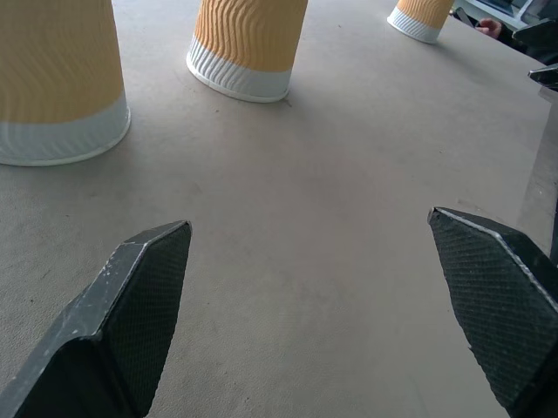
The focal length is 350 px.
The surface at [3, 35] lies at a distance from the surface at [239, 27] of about 11.3 cm.
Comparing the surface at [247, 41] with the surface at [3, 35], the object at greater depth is the surface at [247, 41].
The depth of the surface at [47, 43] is 11.3 cm.
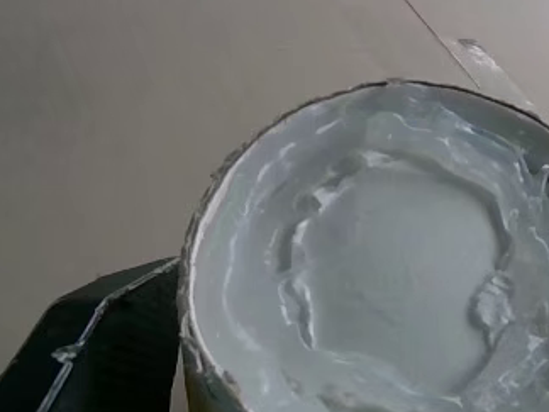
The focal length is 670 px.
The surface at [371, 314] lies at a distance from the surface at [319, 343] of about 0.7 cm.
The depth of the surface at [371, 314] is 7.5 cm.
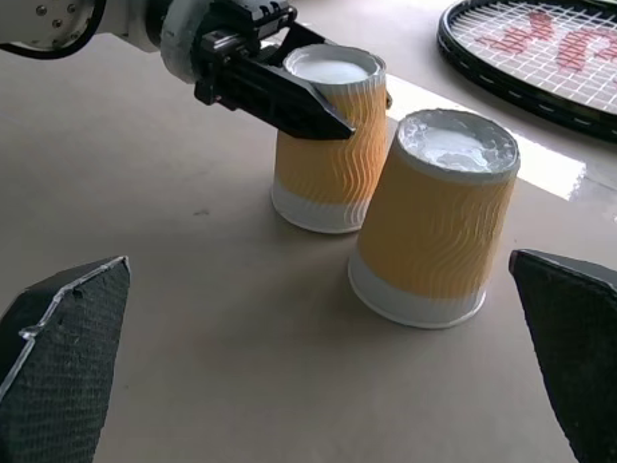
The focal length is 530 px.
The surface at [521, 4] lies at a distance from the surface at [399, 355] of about 45.9 cm.
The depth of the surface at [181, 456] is 20.8 cm.
